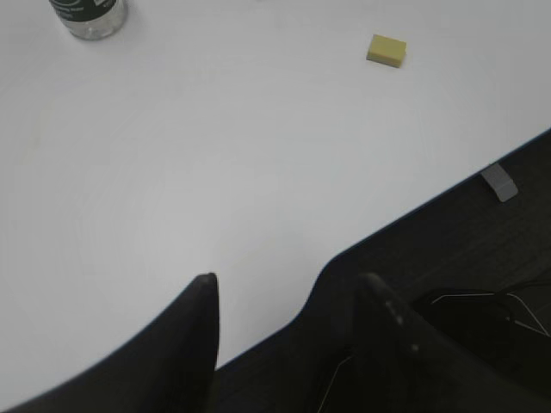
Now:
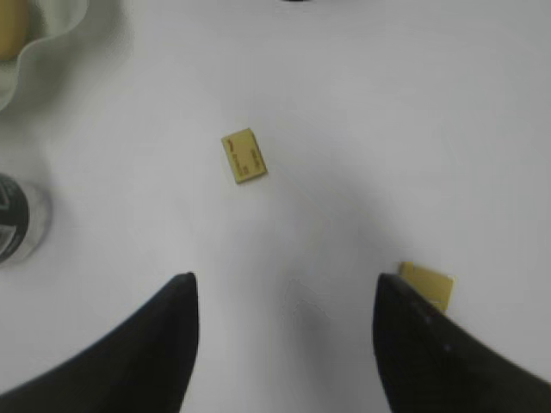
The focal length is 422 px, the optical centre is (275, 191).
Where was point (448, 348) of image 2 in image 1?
on the gripper
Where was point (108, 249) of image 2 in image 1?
[165, 33]
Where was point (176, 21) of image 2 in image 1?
out of view
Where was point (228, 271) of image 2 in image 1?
[249, 46]
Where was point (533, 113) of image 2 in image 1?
out of view
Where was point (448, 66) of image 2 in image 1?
out of view
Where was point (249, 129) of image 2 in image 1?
out of view
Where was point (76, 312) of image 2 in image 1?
[140, 68]
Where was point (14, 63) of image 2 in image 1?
out of view
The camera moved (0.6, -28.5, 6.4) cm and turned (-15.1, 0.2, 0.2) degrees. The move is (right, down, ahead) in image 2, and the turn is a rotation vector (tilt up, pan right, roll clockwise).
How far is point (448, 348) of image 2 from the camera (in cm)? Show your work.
Match in image 1: it moves with the camera, so can't triangulate
Depth: about 8.0 cm
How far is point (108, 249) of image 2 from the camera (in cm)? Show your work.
Match in image 1: (165, 33)
Lens distortion: small
Corrected for the turn = (165, 33) rotated by (15.1, -0.2, -0.2) degrees = (146, -111)
Parallax in y = -111 - 249 = -360 px
Pixels from centre = -111 - 191 = -302 px
Depth = (focal length * move down - pixels from centre * move ahead) / parallax = (422 * (-28.5) - (-302) * 6.4) / (-360) = (-12027 - (-1932.8)) / (-360) = -10094.2 / (-360) = 28.0 cm
